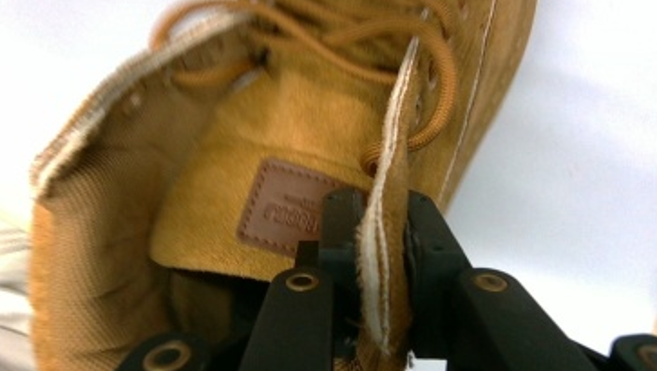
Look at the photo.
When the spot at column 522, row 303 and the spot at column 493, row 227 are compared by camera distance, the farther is the spot at column 493, row 227.
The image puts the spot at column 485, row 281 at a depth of 7.1 cm.
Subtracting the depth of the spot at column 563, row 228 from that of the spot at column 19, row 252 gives 5.8 cm.
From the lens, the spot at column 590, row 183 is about 20.9 cm away.
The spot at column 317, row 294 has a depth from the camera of 7.0 cm.
